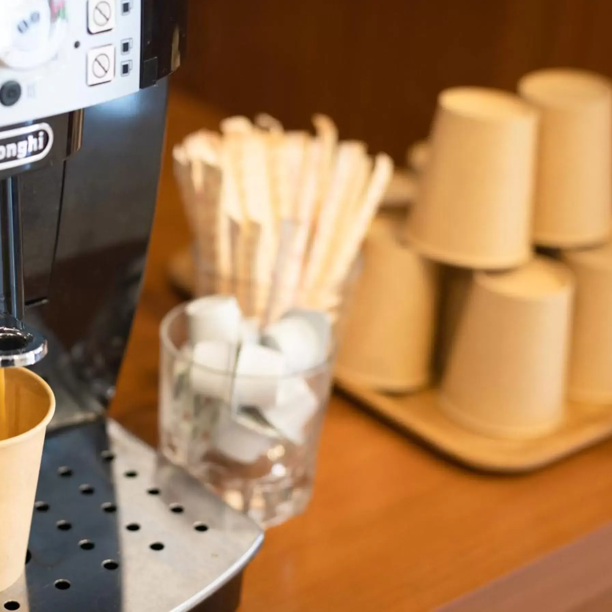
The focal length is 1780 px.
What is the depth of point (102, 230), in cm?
85.1
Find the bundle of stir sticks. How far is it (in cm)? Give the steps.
Pixel: (277, 211)
Opposite edges: (181, 190), (367, 229)
Size in pixels = sqrt((367 - 181)**2 + (229 - 190)**2) = 190 px
Physical size ~ 10.2 cm
Distance from the camera = focal length * physical size / size in pixels = 1780 * 10.2 / 190 = 95.6 cm
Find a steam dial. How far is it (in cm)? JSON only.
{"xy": [10, 11], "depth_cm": 66.4}
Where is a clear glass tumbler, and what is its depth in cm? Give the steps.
Pixel: (241, 430)
Opposite edges: (161, 355), (311, 488)
Size in pixels = sqrt((311 - 161)**2 + (488 - 355)**2) = 200 px
Physical size ~ 10.1 cm
Distance from the camera = focal length * physical size / size in pixels = 1780 * 10.1 / 200 = 89.9 cm
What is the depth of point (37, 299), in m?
0.85
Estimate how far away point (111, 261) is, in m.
0.87
